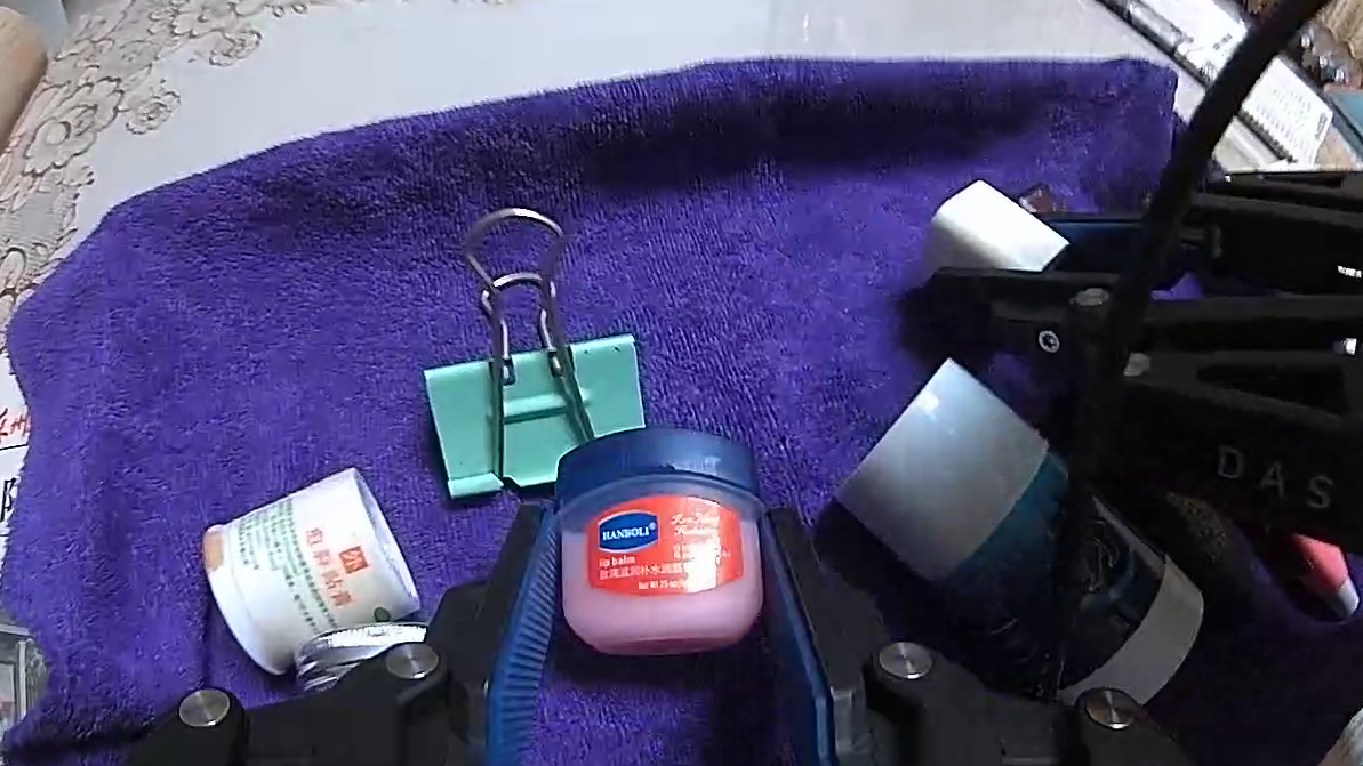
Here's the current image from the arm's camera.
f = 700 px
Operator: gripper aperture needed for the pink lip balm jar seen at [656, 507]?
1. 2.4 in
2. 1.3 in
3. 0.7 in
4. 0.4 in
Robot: 2. 1.3 in
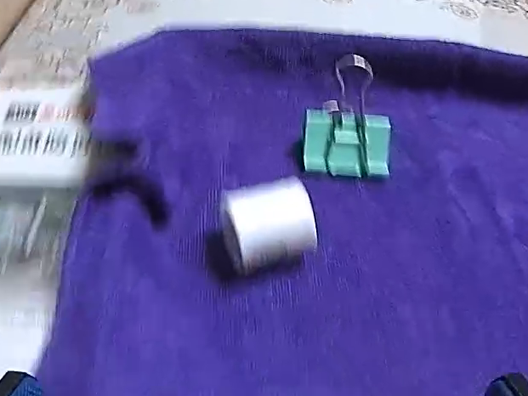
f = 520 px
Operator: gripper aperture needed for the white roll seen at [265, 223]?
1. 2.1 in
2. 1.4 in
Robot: 2. 1.4 in
